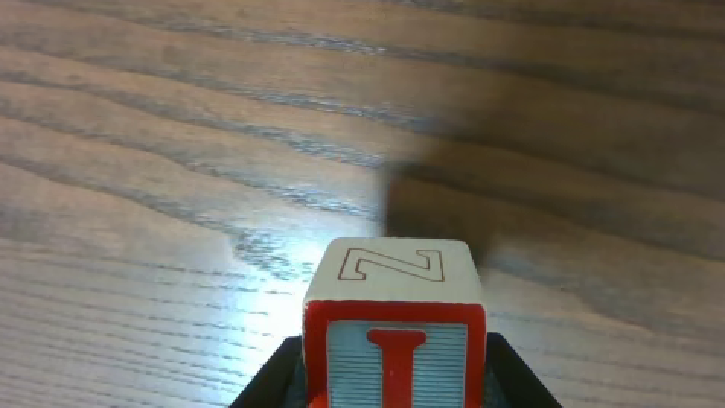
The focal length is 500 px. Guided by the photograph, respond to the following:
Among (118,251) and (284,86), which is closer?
(284,86)

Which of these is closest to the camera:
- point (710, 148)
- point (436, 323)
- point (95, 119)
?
point (436, 323)

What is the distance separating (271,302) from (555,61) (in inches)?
3.78

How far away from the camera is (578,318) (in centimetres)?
12.1

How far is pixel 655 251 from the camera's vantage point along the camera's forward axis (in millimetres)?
114

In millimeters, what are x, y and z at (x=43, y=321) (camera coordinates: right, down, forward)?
(-99, 37, 158)

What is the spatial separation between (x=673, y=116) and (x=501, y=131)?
3.8 cm

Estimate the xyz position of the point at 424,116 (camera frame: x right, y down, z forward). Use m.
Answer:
(0.015, -0.022, 0.121)

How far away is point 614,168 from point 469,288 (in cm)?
5.5

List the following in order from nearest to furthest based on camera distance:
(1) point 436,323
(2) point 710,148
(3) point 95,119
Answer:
(1) point 436,323
(2) point 710,148
(3) point 95,119

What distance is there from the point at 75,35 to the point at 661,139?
153 millimetres

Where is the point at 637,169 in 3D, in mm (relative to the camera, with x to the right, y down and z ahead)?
(64, -8, 112)

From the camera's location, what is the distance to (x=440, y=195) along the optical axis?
0.404 feet

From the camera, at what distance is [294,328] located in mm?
139

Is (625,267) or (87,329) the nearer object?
(625,267)

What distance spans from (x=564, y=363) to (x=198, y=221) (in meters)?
0.104

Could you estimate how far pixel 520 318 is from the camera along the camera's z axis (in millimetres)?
125

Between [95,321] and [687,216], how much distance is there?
166mm

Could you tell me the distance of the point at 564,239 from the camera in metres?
0.119

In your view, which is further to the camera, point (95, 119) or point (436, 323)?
point (95, 119)

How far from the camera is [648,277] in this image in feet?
0.380

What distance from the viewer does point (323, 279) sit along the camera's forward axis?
0.291 ft

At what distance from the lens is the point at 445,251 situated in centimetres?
10.2
